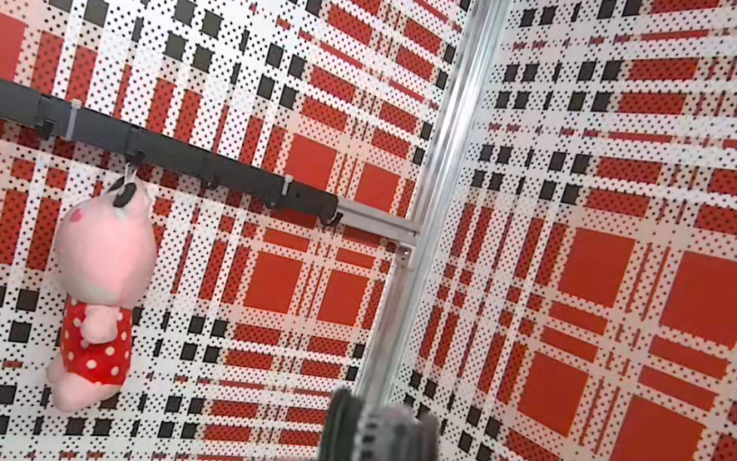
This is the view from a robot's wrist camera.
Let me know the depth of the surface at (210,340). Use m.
~0.680 meters

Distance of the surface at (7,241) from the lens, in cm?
~51.8 centimeters

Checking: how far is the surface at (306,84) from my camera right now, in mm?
~683 millimeters

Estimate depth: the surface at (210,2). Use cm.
~59.1 centimeters

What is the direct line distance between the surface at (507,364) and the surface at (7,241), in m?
~0.573 meters

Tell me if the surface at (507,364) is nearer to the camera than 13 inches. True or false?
false

